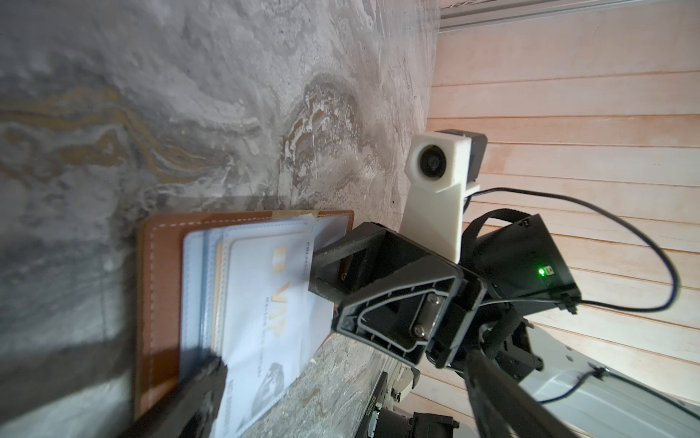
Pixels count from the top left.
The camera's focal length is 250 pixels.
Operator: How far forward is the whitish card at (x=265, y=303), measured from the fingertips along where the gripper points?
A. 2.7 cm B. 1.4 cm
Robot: A. 2.7 cm
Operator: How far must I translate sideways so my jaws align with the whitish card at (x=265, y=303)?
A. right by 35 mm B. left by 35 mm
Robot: B. left by 35 mm
